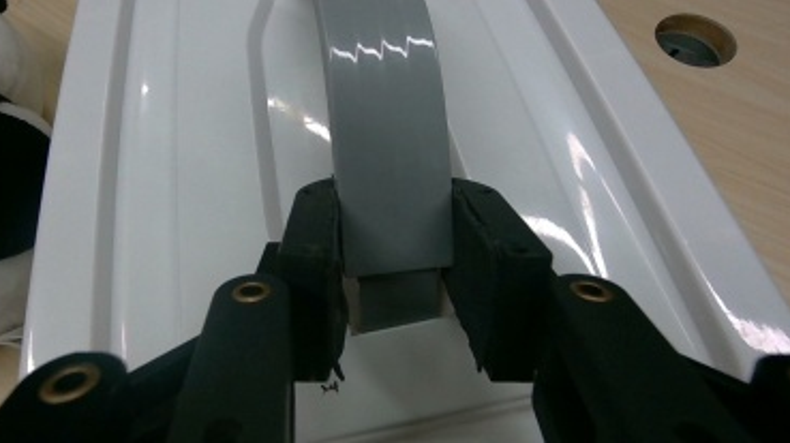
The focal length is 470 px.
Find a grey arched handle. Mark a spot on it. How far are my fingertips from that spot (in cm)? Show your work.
Where the fingertips would meet: pixel (389, 212), depth ≈ 11.2 cm
Grey arched handle: pixel (382, 73), depth ≈ 9.9 cm
Forward = object depth - fingertip depth = 9.9 - 11.2 = -1.3 cm
Right of the fingertips ≈ -0.3 cm
Down from the fingertips ≈ -3.0 cm
Straight-line distance = √(forward² + right² + down²) = √((-1.3)² + (-0.3)² + (-3.0)²) = 3.3 cm
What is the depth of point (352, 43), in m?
0.101
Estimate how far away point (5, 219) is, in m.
0.196
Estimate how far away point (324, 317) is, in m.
0.076
